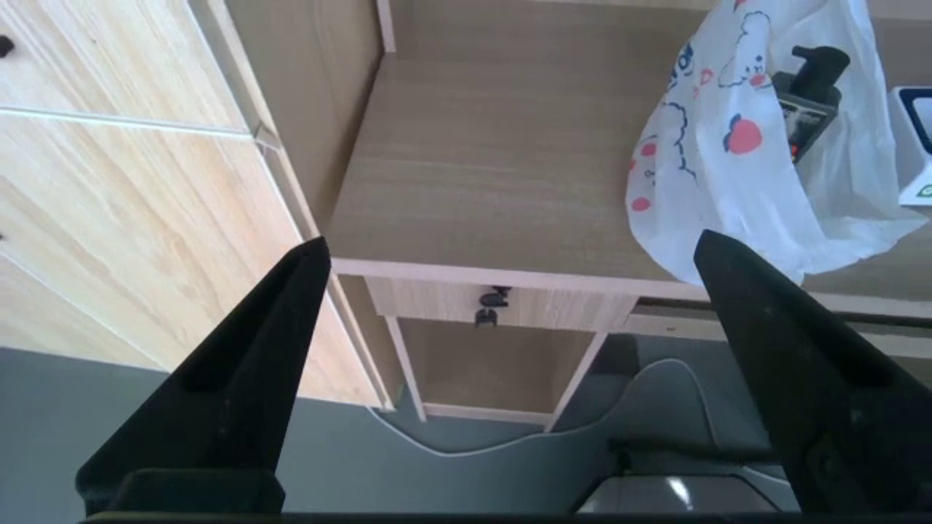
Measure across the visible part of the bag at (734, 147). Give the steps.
True size: about 25.2 cm
Endpoints: (629, 177), (887, 106)
Apparent size = sqrt((887 - 629)^2 + (177 - 106)^2) = 268 px
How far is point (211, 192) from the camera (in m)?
0.469
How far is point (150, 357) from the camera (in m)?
0.946
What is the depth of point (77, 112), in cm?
40.2
